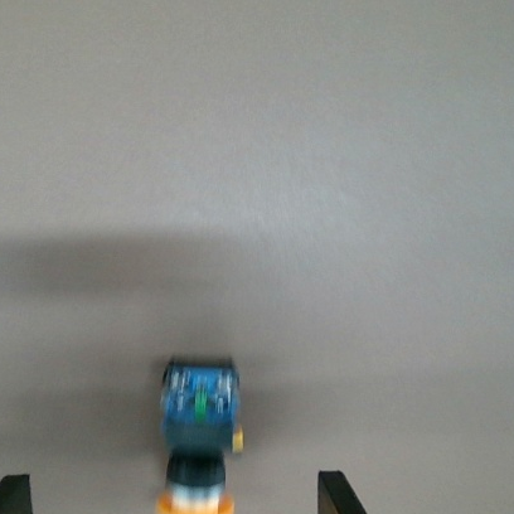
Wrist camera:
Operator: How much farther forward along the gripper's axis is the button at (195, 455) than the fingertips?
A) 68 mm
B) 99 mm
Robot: A) 68 mm
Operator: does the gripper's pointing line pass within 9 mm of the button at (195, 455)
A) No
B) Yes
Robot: A) No
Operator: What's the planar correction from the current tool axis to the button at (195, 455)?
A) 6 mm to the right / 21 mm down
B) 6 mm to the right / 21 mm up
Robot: A) 6 mm to the right / 21 mm down
